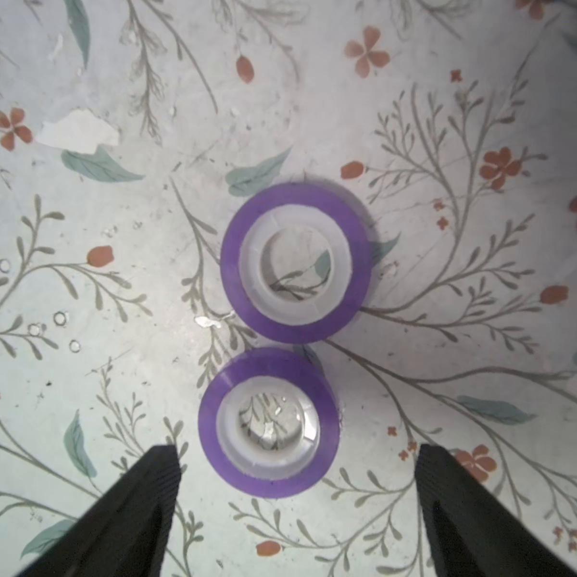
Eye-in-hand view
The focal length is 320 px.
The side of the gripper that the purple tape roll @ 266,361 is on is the left.
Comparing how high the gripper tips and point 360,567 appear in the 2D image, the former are higher.
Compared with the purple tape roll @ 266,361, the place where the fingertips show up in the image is lower.
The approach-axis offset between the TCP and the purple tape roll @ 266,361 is 0.035 m.
